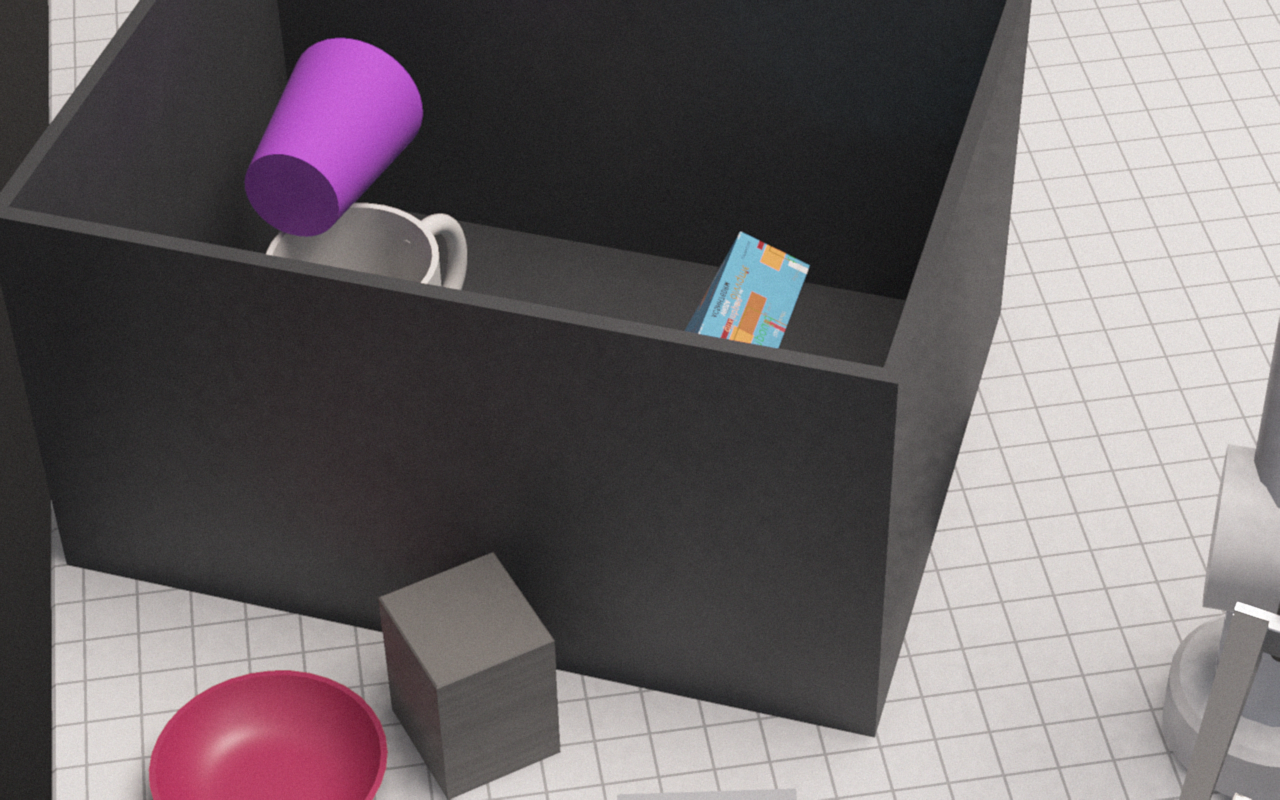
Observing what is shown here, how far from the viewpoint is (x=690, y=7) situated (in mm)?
1365

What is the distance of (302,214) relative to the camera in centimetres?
133.1

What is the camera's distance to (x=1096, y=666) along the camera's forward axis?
4.173ft

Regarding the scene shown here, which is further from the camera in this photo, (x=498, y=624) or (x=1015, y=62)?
(x=1015, y=62)

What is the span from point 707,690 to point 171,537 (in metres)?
0.263

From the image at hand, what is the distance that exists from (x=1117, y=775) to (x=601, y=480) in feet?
0.883

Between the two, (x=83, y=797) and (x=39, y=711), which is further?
(x=39, y=711)

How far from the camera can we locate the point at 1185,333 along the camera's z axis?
1436mm

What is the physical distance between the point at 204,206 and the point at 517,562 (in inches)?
11.36

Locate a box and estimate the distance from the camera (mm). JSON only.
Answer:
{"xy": [471, 675], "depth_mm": 1174}

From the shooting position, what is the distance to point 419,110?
54.18 inches

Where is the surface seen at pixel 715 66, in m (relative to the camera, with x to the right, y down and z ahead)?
(0.038, -0.168, 1.385)

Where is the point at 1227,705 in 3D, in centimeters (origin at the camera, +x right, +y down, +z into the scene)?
(19.0, 9.9, 88.6)

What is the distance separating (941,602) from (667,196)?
0.932 ft

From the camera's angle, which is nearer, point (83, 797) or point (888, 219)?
point (83, 797)

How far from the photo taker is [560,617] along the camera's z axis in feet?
4.099

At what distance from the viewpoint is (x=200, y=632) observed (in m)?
1.296

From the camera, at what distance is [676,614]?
122.5cm
